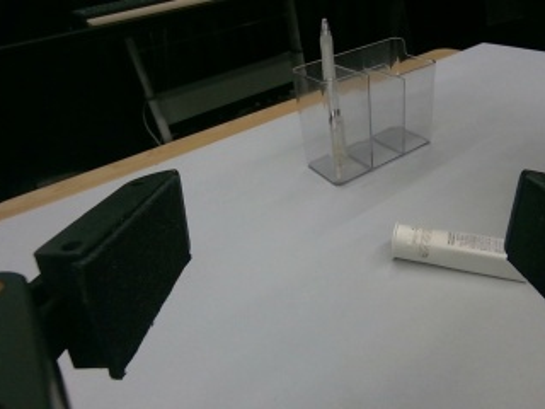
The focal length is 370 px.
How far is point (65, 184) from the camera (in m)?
0.47
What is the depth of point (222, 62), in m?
2.04
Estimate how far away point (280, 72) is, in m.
1.88
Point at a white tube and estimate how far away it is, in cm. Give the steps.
Pixel: (465, 251)
Edge pixels: (457, 268), (463, 234)
Size in pixels = √((463 - 457)² + (268 - 234)²) = 35 px
Real size ≈ 2.3 cm
Distance from the camera = focal length × real size / size in pixels = 370 × 2.3 / 35 = 24.3 cm
